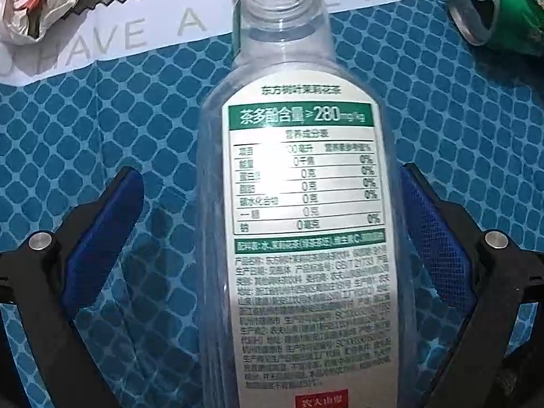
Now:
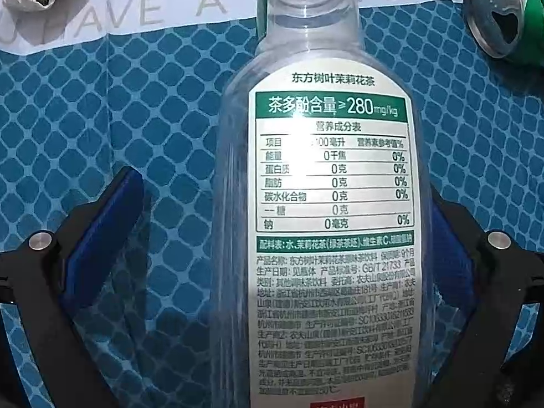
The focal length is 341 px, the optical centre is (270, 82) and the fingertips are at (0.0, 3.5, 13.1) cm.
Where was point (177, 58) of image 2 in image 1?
[161, 78]
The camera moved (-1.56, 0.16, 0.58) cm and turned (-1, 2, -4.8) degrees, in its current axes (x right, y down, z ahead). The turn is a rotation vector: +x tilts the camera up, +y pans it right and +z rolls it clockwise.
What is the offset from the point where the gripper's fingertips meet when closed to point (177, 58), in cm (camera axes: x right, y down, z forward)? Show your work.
In image 1: (161, 78)
Lens distortion: too large to triangulate
Depth by eye: about 15.3 cm
Right of the camera = (x - centre x) * depth / focal length = (177 - 270) * 15.3 / 341 = -4.2 cm
Down from the camera = (y - centre y) * depth / focal length = (58 - 82) * 15.3 / 341 = -1.1 cm
Offset = (right, down, depth) - fingertips = (-4.2, -1.1, 15.3) - (0.0, 3.5, 13.1) = (-4.2, -4.6, 2.2) cm
Between the fingers? no
